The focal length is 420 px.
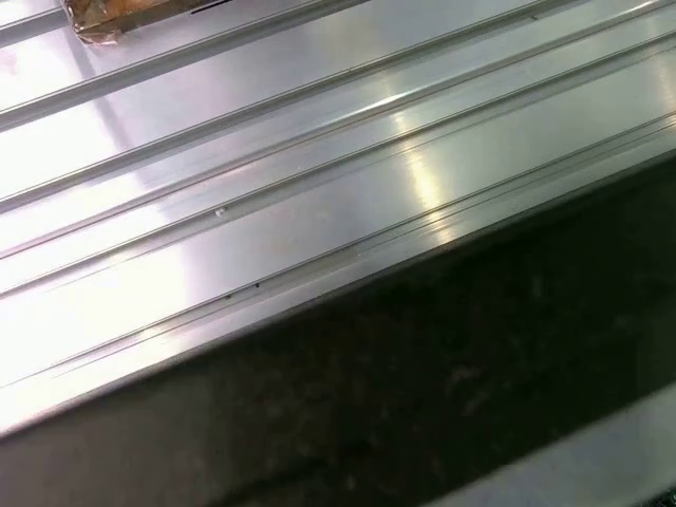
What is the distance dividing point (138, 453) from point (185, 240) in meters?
0.095

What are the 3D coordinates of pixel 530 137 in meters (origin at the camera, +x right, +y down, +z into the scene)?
(0.099, -0.062, 0.214)

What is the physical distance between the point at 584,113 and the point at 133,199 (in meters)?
0.232

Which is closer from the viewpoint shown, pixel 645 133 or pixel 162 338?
pixel 162 338

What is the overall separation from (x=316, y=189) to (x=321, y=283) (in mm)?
46

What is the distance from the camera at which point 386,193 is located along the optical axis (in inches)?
8.21

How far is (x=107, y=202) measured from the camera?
0.197 metres

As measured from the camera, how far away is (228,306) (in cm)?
19.8

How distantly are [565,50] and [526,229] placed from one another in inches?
4.11

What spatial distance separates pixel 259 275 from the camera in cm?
20.2

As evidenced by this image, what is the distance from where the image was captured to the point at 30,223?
0.195 metres

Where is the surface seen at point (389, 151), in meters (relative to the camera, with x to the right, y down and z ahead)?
(0.026, -0.054, 0.210)

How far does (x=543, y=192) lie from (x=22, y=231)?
9.96 inches

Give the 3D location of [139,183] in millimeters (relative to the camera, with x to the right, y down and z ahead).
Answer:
(-95, -36, 199)

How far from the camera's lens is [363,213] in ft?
0.679

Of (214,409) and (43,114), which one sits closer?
(214,409)

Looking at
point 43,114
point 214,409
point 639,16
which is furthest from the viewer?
point 639,16

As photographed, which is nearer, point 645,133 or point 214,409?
point 214,409

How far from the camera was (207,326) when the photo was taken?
0.633 feet

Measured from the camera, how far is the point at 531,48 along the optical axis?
8.53 inches

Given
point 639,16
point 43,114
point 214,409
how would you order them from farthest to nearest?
point 639,16
point 43,114
point 214,409

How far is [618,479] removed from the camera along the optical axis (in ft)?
0.581

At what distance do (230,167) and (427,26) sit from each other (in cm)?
12.3
